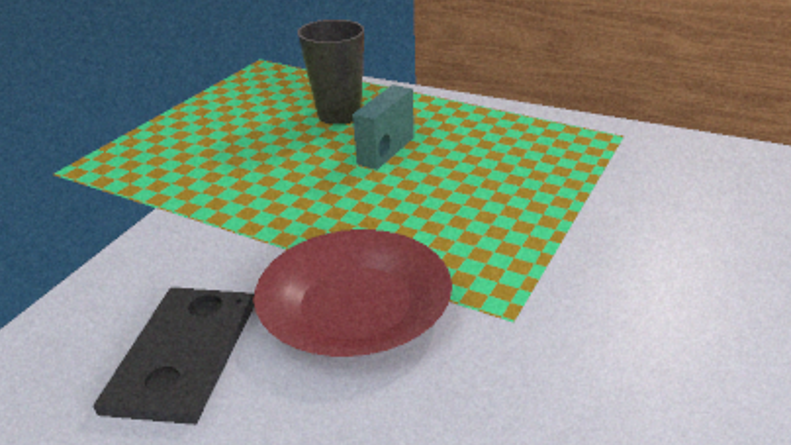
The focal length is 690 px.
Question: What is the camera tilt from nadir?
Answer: around 55°

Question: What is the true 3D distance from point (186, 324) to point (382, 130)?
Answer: around 31.0 cm

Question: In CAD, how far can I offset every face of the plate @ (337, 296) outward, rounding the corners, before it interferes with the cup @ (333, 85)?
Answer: around 25.3 cm

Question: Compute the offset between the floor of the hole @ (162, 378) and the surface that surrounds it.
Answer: around 0.5 cm

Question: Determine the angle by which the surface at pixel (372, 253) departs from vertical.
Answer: around 63°

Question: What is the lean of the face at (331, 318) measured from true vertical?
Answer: around 90°

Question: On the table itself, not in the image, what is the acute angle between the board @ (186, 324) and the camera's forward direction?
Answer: around 11°

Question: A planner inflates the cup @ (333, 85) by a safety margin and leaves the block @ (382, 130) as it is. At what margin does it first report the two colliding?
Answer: around 5.2 cm

